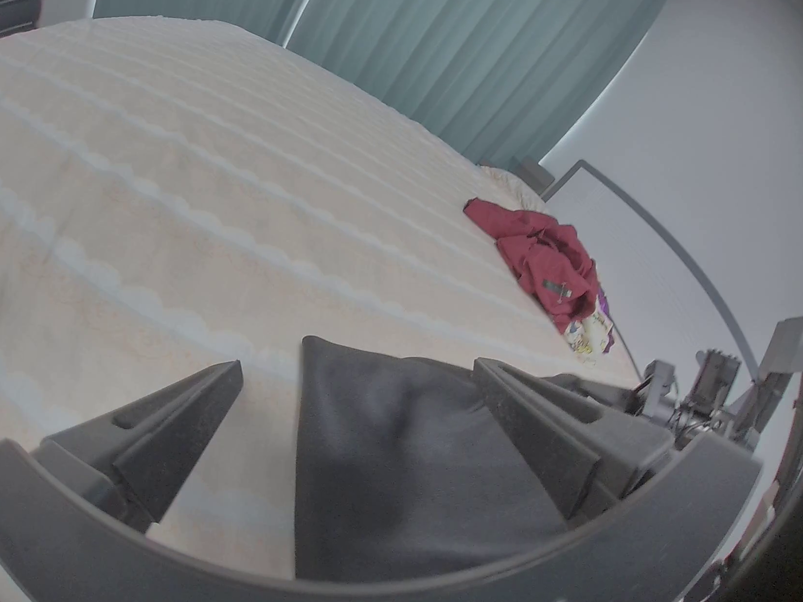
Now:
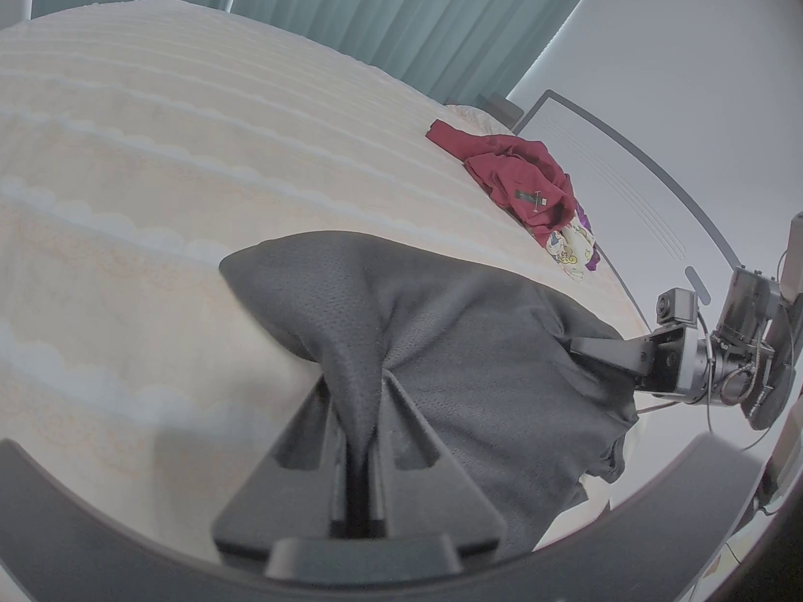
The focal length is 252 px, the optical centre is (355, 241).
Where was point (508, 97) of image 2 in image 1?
[541, 163]
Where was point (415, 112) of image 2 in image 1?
[454, 180]
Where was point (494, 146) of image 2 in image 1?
[526, 225]
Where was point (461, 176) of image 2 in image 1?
[493, 260]
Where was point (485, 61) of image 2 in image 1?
[522, 125]
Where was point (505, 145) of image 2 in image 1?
[537, 226]
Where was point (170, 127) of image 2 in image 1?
[235, 203]
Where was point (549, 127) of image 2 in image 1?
[578, 198]
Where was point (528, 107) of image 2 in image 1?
[560, 174]
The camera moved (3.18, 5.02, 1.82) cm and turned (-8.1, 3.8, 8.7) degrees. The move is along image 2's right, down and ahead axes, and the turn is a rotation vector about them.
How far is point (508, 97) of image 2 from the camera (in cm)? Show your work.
In image 1: (541, 163)
Lens distortion: too large to triangulate
Depth by eye ≈ 140.9 cm
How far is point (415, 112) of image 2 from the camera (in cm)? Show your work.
In image 1: (454, 180)
Lens distortion: too large to triangulate
Depth by eye ≈ 62.6 cm
